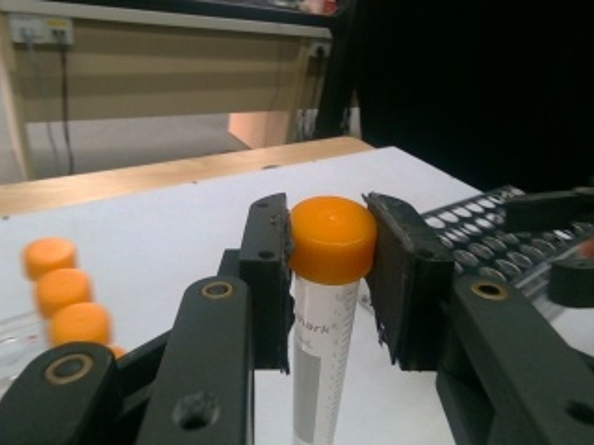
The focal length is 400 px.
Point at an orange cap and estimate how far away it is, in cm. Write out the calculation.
Location: (333, 225)
Edges: (294, 239), (374, 242)
Size in pixels = sqrt((374 - 294)^2 + (242 - 239)^2) = 80 px
Real size: about 1.8 cm
Distance from the camera = focal length * real size / size in pixels = 400 * 1.8 / 80 = 9.0 cm
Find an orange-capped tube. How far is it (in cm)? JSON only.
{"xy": [64, 286], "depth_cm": 15.9}
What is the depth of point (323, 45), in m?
1.823
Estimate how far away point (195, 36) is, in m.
1.510
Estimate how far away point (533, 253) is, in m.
0.336
